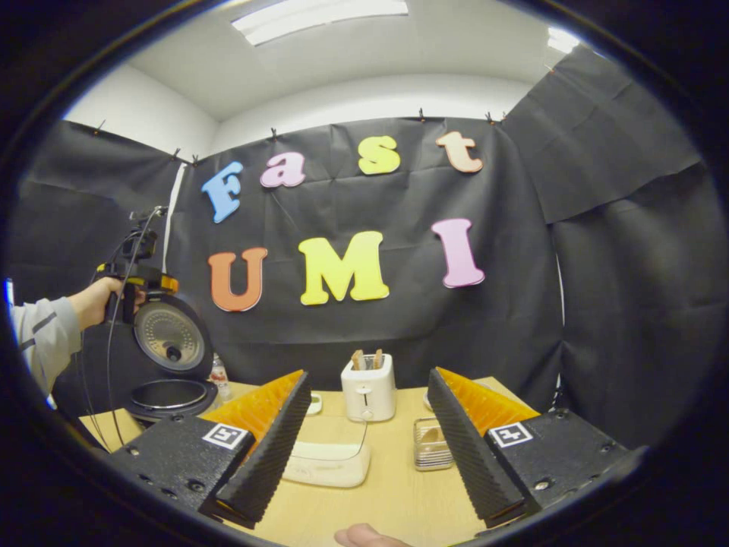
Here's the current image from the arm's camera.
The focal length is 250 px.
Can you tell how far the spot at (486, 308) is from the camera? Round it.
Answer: 33 inches.
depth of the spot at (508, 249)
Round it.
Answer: 33 inches.
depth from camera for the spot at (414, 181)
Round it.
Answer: 38 inches.
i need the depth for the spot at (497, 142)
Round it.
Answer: 36 inches.
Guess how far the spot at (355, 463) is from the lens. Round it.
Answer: 12 inches.
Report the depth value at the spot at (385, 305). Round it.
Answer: 36 inches.
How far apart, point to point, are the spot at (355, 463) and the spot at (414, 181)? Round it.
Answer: 43 inches.
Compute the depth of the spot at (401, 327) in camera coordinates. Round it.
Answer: 34 inches.
